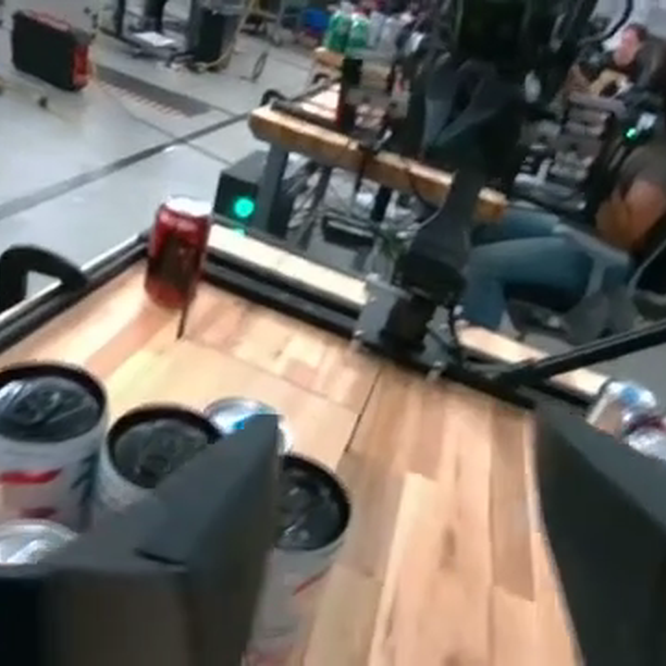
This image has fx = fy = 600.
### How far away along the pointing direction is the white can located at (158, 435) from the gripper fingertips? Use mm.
Approximately 142 mm.

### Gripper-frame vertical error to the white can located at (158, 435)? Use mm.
Down 78 mm.

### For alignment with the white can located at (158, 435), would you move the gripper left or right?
Left.

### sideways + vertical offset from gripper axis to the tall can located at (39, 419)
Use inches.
Left 5.4 in and down 2.6 in.

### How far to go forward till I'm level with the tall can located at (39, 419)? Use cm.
Approximately 13.2 cm.

